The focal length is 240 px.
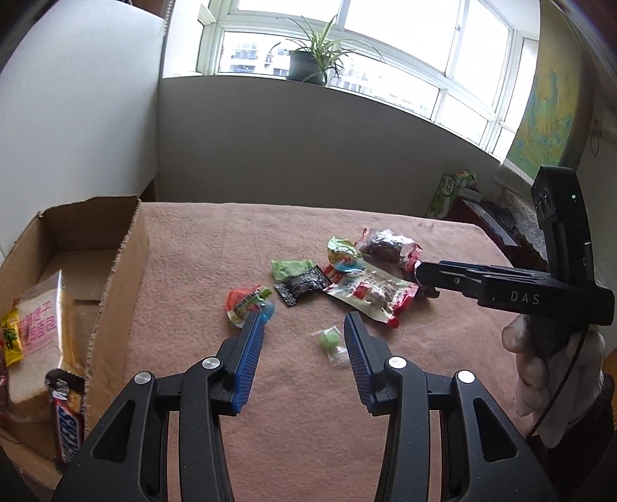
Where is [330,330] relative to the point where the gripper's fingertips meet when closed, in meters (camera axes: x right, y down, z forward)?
(0.023, 0.029, 0.066)

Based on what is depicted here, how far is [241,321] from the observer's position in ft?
0.60

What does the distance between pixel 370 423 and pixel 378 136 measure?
32.48 inches

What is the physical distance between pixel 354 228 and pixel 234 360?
11.51 inches

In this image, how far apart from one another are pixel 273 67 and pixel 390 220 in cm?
130.1

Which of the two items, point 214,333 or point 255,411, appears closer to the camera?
point 255,411

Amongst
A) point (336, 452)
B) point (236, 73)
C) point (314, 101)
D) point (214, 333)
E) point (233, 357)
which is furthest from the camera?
point (236, 73)

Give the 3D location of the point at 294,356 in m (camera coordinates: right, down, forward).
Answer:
(-0.008, 0.080, 0.179)

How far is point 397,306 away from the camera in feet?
0.74

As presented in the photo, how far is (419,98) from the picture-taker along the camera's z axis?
1307mm

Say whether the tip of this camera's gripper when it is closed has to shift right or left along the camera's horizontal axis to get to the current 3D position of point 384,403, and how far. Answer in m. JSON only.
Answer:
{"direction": "right", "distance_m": 0.026}

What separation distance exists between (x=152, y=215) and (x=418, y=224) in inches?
17.07

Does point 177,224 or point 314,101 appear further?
point 314,101

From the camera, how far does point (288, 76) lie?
654 mm

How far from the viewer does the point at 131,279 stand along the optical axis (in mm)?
165

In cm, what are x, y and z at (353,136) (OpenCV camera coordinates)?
(16.6, -40.4, 71.3)

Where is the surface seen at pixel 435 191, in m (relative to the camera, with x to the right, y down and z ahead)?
(0.594, -0.295, 0.927)

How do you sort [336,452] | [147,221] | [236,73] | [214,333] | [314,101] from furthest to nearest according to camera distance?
[236,73] → [314,101] → [147,221] → [214,333] → [336,452]

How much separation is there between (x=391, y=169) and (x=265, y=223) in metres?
0.71

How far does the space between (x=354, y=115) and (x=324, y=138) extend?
0.420 feet

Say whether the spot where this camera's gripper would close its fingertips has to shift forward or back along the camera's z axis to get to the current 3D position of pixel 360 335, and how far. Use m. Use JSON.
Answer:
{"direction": "back", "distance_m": 0.037}

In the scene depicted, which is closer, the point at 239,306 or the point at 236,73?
the point at 239,306

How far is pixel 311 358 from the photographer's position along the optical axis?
0.18 m

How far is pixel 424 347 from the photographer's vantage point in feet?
0.67

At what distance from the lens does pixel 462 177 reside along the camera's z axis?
79.3 centimetres

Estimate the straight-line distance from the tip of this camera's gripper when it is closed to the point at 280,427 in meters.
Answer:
0.08

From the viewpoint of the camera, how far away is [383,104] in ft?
2.12
